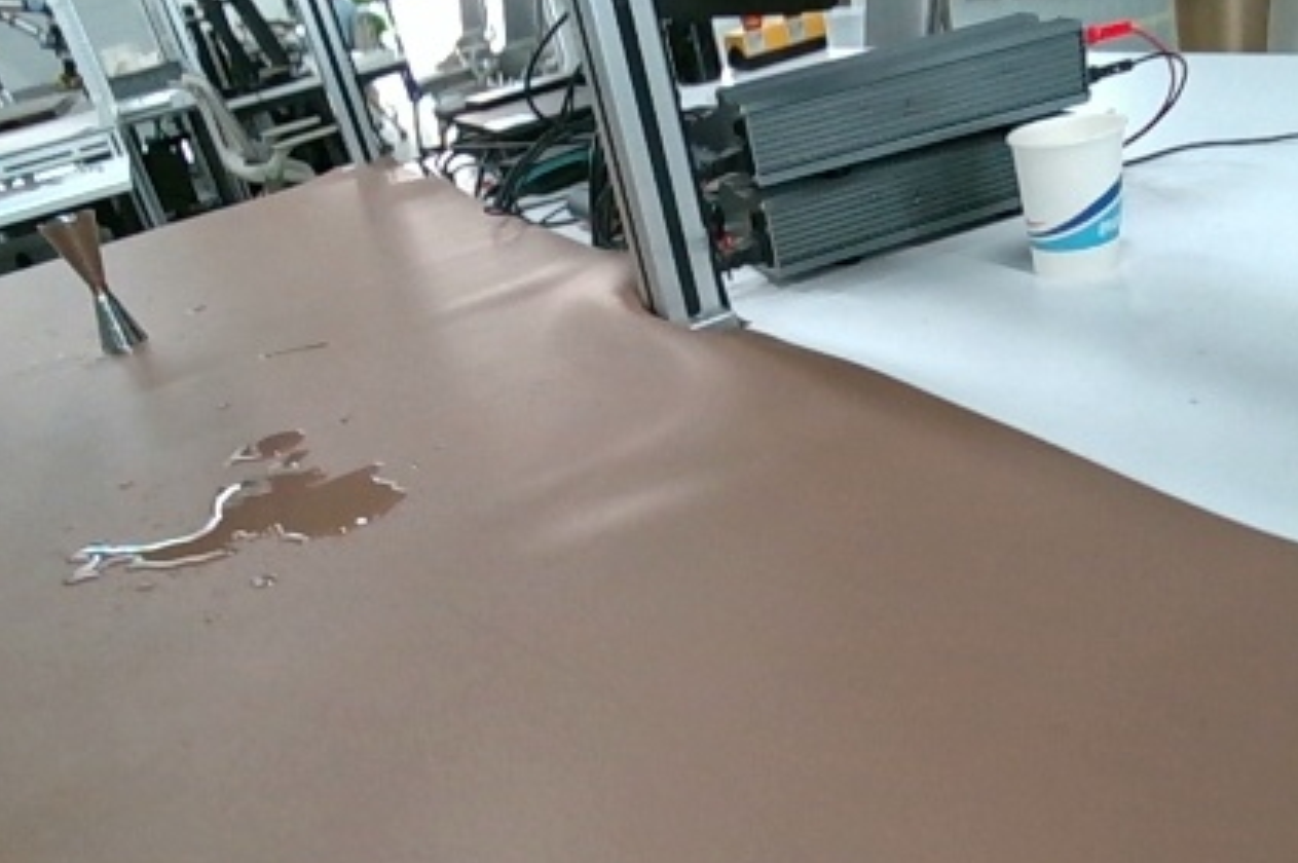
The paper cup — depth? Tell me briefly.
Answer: The paper cup sits about 69 cm away.
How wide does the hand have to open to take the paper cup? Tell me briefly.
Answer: About 6 cm, judging by the image.
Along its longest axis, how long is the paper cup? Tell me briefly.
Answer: Around 10 cm, longest side.
